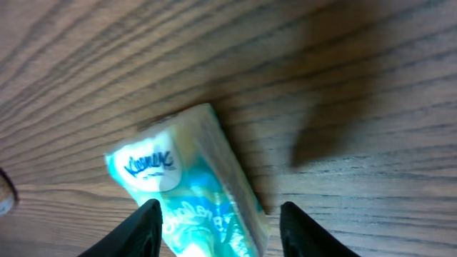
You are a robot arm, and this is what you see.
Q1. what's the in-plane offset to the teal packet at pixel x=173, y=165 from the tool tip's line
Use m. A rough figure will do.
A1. left: 0.02 meters, up: 0.02 meters

